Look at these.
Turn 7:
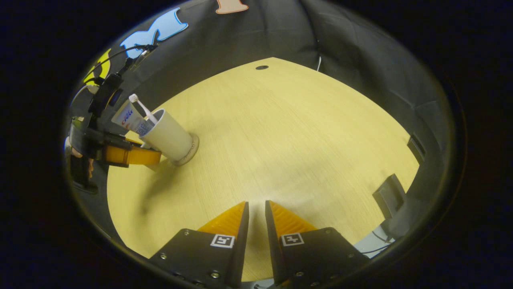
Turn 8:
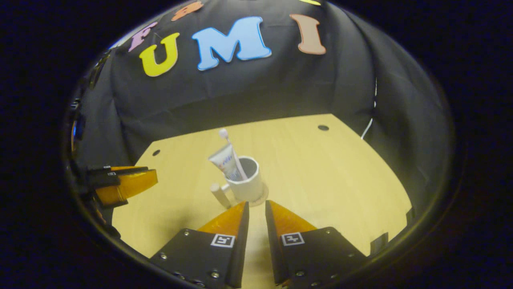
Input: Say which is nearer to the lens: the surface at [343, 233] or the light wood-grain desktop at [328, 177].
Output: surface at [343, 233]
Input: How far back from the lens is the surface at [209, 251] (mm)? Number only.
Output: 54
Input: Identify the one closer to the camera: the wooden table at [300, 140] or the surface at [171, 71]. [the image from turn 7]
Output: wooden table at [300, 140]
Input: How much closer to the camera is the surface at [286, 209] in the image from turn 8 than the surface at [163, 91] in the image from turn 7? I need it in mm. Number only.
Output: 319
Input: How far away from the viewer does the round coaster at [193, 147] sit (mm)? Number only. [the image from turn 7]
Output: 260
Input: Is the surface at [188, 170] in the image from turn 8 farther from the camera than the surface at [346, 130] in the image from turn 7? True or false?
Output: true
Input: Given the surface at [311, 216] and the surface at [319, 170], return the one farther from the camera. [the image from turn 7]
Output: surface at [319, 170]
